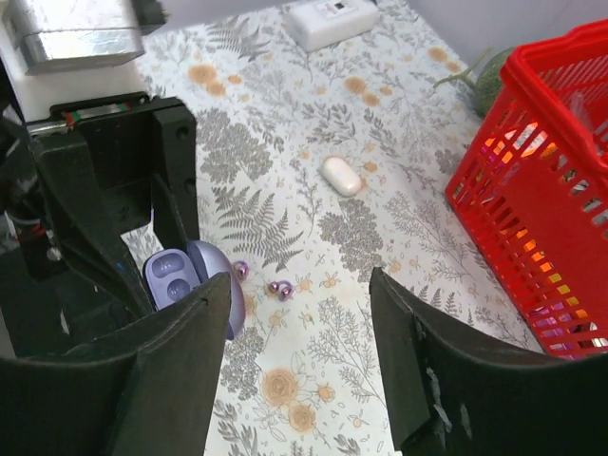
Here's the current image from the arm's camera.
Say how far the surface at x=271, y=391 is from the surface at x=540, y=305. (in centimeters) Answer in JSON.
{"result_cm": 34.5}
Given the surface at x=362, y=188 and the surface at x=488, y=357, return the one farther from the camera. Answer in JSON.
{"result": "surface at x=362, y=188"}
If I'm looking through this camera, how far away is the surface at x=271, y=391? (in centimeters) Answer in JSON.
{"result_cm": 42.9}
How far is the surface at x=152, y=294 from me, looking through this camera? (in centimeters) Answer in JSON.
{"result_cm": 21.0}
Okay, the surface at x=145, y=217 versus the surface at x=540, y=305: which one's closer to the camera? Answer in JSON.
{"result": "surface at x=145, y=217"}
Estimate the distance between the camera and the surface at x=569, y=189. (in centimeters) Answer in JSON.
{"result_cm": 36.3}
